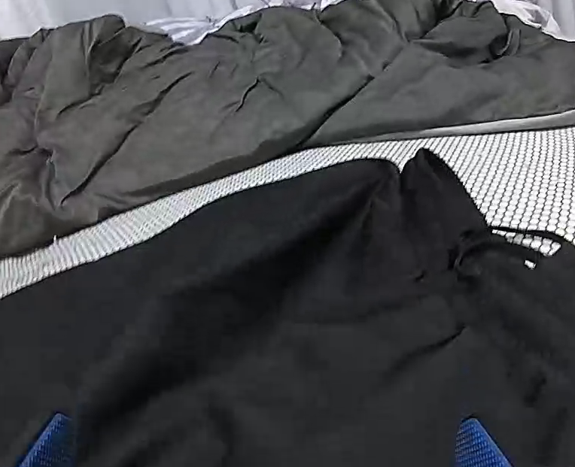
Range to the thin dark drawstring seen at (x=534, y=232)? 12.8 inches.
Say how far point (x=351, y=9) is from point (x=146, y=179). 19.0 inches.
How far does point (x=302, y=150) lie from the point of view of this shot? 24.9 inches.
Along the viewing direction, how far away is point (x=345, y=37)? 29.0 inches.
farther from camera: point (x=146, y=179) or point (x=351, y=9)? Point (x=351, y=9).
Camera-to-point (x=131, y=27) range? 33.3 inches.
